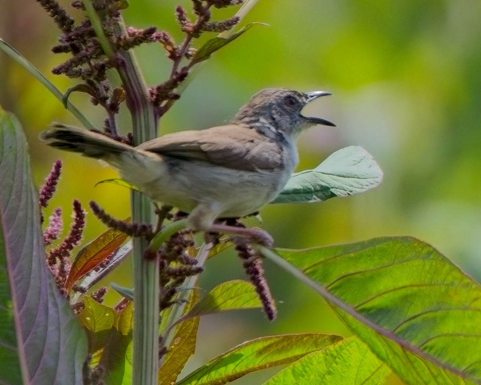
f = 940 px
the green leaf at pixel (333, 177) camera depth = 14 in
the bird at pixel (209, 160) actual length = 5 in
